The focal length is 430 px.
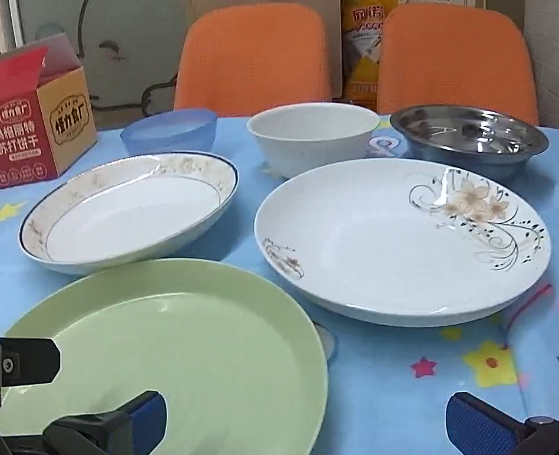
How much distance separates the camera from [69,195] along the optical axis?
1.167ft

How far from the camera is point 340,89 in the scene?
3.894ft

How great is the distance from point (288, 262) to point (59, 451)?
0.19 meters

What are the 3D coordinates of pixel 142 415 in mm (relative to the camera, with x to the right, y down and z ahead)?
(-39, 51, 110)

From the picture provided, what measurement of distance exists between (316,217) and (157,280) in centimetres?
11.5

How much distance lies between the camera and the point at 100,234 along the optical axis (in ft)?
1.06

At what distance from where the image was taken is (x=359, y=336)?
0.702 feet

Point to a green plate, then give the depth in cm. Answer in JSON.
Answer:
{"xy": [170, 367], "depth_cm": 20.3}

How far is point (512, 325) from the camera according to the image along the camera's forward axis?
0.662ft

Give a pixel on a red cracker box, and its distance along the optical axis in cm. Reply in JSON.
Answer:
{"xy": [5, 137], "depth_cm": 43.4}

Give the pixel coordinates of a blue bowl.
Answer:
(170, 131)

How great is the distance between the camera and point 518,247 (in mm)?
244

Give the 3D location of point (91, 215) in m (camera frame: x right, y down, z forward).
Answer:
(-0.159, -0.013, 0.349)

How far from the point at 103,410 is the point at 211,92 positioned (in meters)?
0.88

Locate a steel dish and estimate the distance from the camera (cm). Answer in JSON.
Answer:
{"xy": [467, 134], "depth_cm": 39.1}

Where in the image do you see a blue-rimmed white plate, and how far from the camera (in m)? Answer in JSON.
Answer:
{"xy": [129, 214], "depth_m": 0.347}

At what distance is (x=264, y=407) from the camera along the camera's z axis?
0.581 feet

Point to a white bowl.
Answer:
(311, 137)

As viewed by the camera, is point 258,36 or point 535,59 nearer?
point 258,36

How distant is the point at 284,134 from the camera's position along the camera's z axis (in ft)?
1.37

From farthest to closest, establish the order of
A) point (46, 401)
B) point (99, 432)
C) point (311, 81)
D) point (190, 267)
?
1. point (311, 81)
2. point (190, 267)
3. point (46, 401)
4. point (99, 432)

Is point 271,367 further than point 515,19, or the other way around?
point 515,19

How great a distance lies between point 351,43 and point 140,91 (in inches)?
31.77
